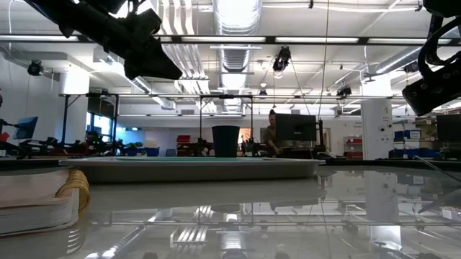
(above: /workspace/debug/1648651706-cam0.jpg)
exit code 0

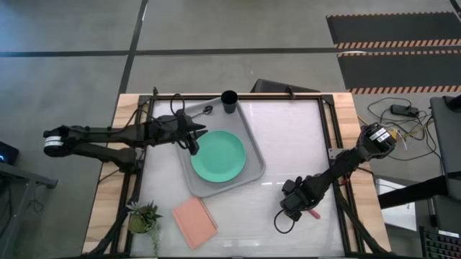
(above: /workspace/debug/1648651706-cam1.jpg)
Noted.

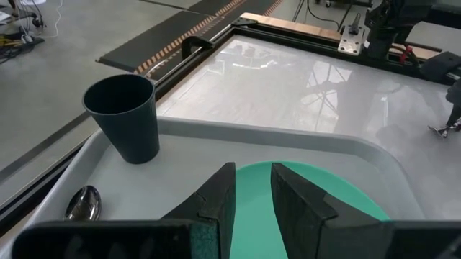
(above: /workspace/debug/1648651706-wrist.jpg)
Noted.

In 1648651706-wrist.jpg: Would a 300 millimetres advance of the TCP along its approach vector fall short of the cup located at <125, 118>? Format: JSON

{"value": false}

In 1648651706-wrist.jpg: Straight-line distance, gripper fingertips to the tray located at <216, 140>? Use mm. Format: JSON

{"value_mm": 282}

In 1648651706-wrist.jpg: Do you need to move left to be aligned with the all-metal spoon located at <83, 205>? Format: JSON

{"value": true}

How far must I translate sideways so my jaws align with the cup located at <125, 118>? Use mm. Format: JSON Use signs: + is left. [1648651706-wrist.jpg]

{"left_mm": 137}

